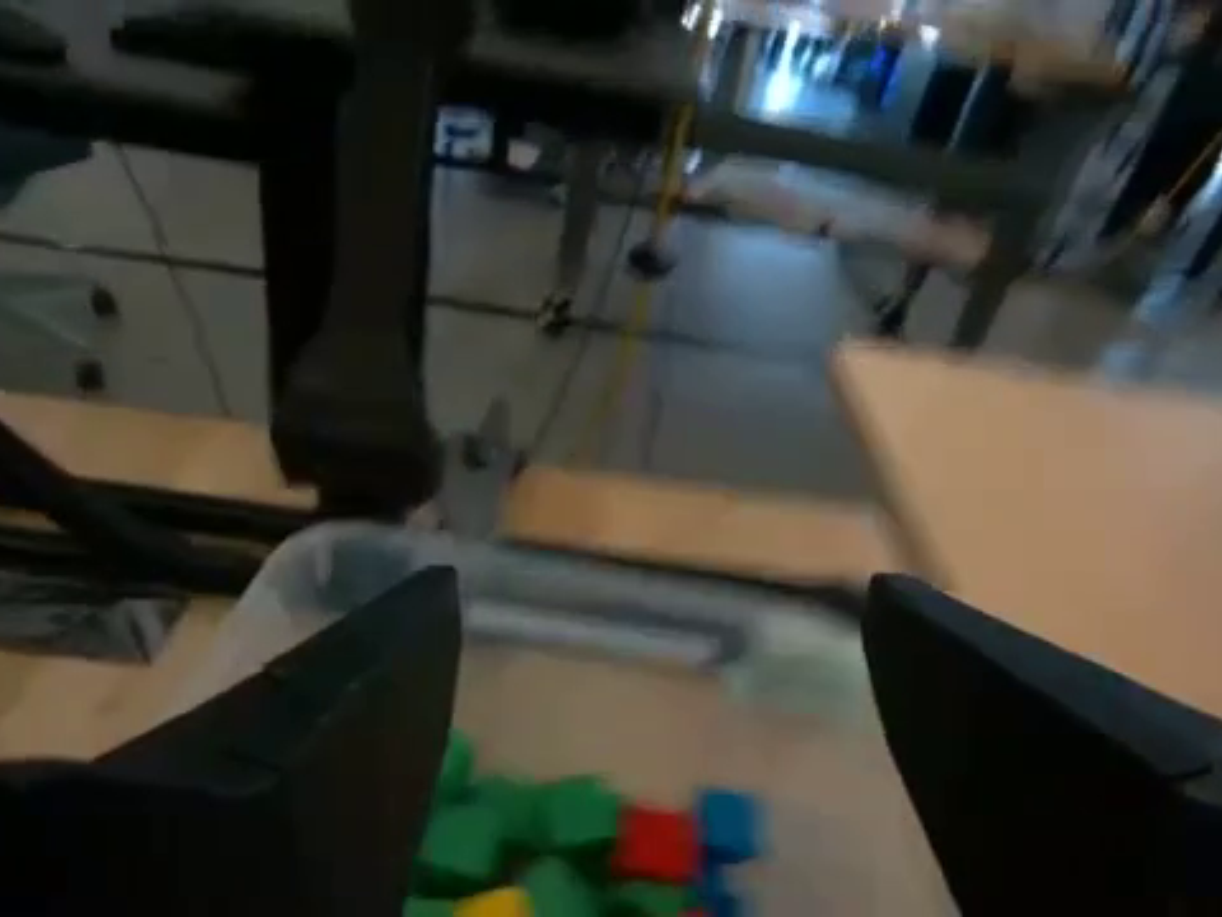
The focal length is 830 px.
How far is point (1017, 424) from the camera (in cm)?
88.2
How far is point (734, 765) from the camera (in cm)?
46.2
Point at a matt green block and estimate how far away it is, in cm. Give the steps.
Location: (579, 798)
Opposite edges: (540, 815), (617, 815)
Size in pixels = 617 - 540 = 77 px
Actual size: about 3.4 cm
Distance = focal length * actual size / size in pixels = 830 * 3.4 / 77 = 36.6 cm
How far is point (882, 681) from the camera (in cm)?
9.8
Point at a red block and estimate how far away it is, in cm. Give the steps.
Location: (658, 844)
Opposite edges: (617, 840), (695, 849)
Size in pixels = sqrt((695 - 617)^2 + (849 - 840)^2) = 79 px
Actual size: about 3.5 cm
Distance = focal length * actual size / size in pixels = 830 * 3.5 / 79 = 36.8 cm
